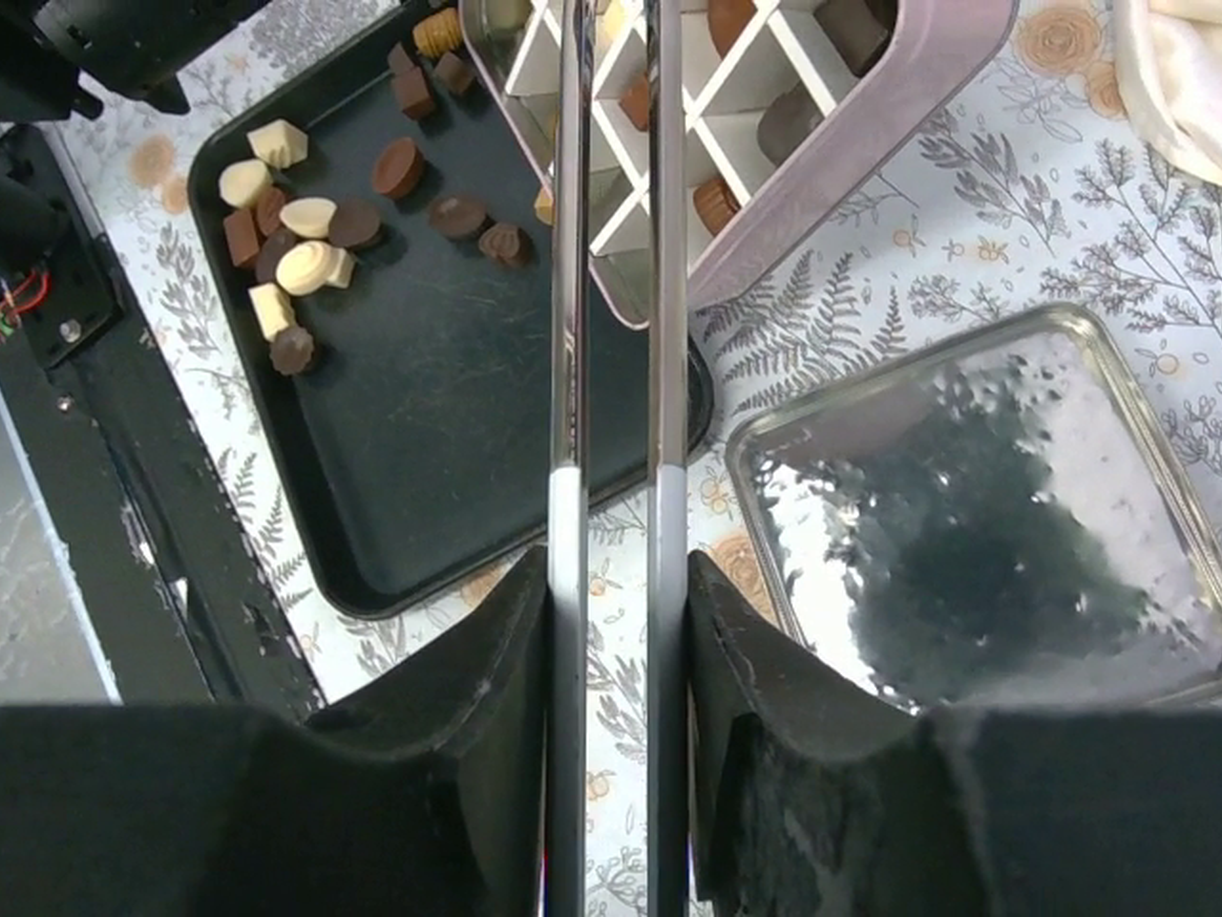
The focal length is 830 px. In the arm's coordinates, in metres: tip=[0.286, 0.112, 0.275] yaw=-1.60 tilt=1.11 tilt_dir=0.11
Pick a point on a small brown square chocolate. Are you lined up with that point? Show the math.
Small brown square chocolate: at (411, 90)
Where the gripper would land, going straight down: (620, 569)
Offset right in the image ≈ -0.203 m
Offset up in the image ≈ 0.317 m
Image right, in the arm's axes = (cos(yaw), sin(yaw)) = (cos(-1.60), sin(-1.60)) = (-0.029, -1.000)
Image up, in the arm's axes = (-sin(yaw), cos(yaw)) = (1.000, -0.029)
Move = offset right × image right + offset up × image up = -0.203 × (-0.029, -1.000) + 0.317 × (1.000, -0.029) = (0.323, 0.194) m
Target = tip + move = (0.286, 0.112) + (0.323, 0.194) = (0.609, 0.306) m
Length of the move = √(0.323² + 0.194²) = 0.377 m
Lined up (within 0.02 m)? 0.377 ≥ 0.02, so no
